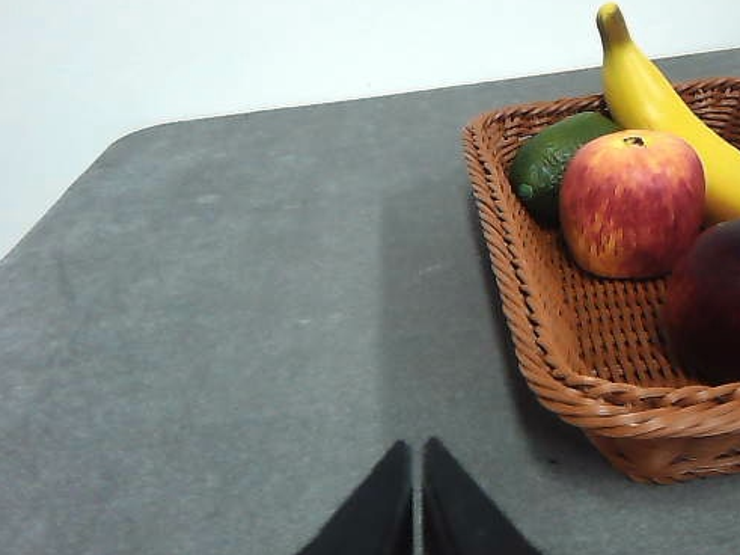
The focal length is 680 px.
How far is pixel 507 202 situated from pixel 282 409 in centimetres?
14.4

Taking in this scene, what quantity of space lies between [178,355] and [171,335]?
21 mm

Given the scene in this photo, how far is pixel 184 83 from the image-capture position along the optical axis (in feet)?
2.319

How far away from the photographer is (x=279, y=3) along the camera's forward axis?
0.668 m

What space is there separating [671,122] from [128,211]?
1.277 ft

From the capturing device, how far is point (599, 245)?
32.6 cm

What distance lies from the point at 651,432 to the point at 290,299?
240mm

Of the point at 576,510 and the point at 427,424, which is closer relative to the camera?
the point at 576,510

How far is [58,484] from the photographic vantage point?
0.973ft

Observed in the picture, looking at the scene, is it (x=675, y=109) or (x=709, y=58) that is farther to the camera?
(x=709, y=58)

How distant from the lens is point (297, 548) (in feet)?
0.818

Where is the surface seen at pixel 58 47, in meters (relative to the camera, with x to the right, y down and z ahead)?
(-0.299, -0.221, 0.691)

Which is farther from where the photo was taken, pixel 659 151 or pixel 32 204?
pixel 32 204

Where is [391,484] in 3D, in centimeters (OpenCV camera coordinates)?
(0.3, 3.1, 10.2)

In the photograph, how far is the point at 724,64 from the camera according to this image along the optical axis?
2.128 ft

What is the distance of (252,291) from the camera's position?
409 millimetres

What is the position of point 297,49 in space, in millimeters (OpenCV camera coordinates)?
(-71, -225, 690)

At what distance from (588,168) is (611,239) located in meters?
0.036

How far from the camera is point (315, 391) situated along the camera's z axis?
323 millimetres

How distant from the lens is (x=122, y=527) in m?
0.271

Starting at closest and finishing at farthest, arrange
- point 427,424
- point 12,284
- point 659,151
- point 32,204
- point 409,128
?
point 427,424, point 659,151, point 12,284, point 409,128, point 32,204

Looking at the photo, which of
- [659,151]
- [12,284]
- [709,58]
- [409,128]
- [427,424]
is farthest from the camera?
[709,58]

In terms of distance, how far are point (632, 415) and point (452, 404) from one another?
11.1 centimetres
